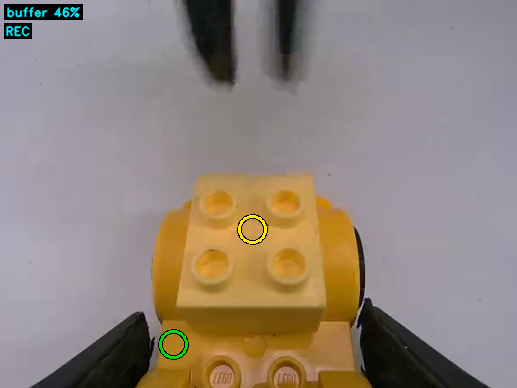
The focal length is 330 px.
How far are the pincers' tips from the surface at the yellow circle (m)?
Approx. 0.033 m

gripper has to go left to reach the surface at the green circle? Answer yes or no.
Yes

